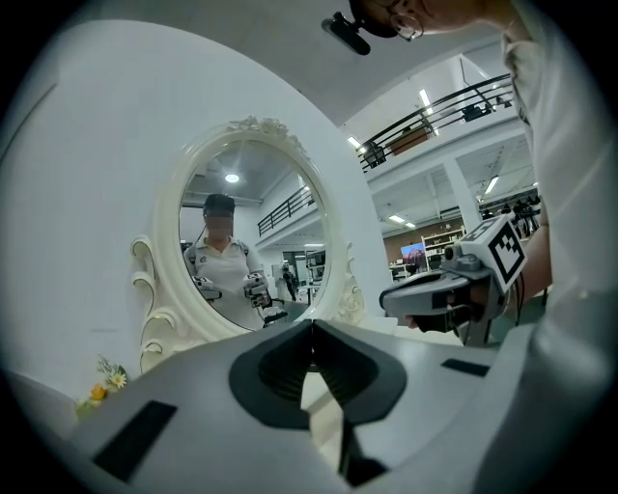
Operator: Is the spot at pixel 306,188 farther from the camera than the spot at pixel 181,298, or is it the other way around?
Robot: the spot at pixel 306,188
Operator: Is the spot at pixel 380,155 farther from the camera than the spot at pixel 355,235, or is it the other way around?
Robot: the spot at pixel 380,155
Operator: Is the spot at pixel 294,148 farther from the camera than the spot at pixel 312,134, or is it the other way around?
Robot: the spot at pixel 312,134
Operator: What's the distance between the spot at pixel 312,134 and the spot at pixel 181,298?
Robot: approx. 78.4 cm
